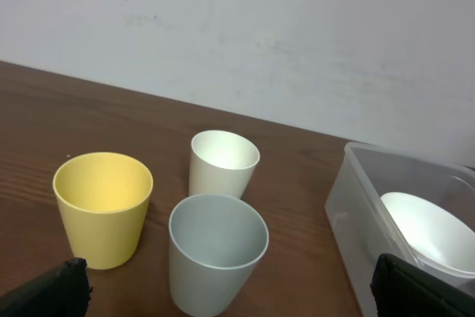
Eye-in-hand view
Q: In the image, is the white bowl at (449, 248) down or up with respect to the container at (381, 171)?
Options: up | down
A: down
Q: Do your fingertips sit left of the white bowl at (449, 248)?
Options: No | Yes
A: Yes
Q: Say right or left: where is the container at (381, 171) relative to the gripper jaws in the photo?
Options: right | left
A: right
